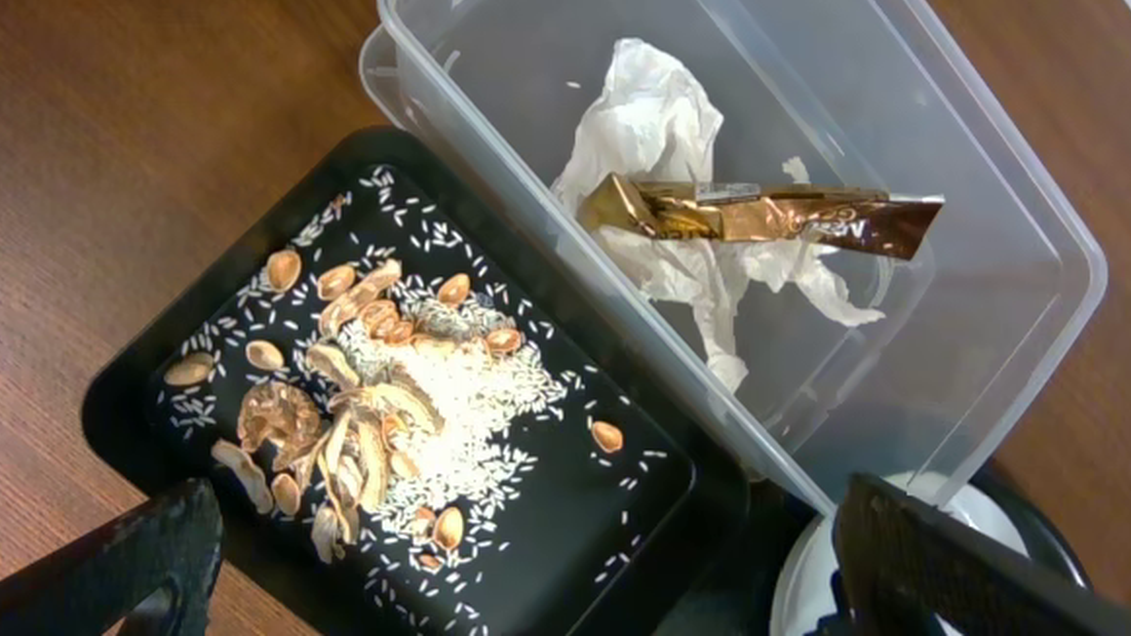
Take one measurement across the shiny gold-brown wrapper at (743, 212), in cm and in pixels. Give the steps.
Physical span ≈ 15.9 cm
Opposite edges: (586, 199), (928, 228)
Apparent span = √((928 - 586)² + (228 - 199)²) = 343 px
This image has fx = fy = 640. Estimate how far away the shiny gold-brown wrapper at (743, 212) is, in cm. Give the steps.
Distance from the camera = focal length × physical span / apparent span = 640 × 15.9 / 343 = 29.7 cm
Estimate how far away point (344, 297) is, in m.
0.313
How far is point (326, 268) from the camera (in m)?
0.312
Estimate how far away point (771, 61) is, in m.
0.362
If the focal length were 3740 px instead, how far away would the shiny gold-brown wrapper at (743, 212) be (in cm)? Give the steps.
Distance from the camera = focal length × physical span / apparent span = 3740 × 15.9 / 343 = 173.4 cm
